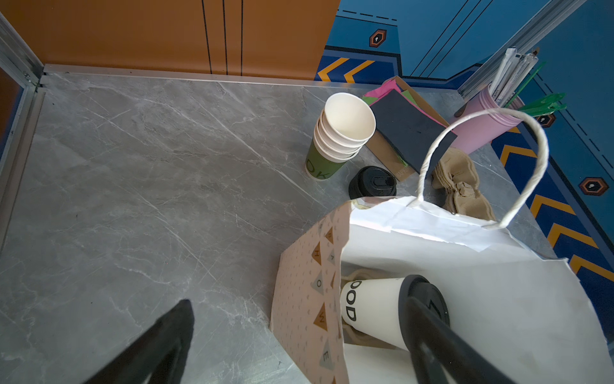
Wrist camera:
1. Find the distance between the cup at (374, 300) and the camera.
287 mm
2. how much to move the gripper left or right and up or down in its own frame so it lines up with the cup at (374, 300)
Right 103 mm, down 166 mm
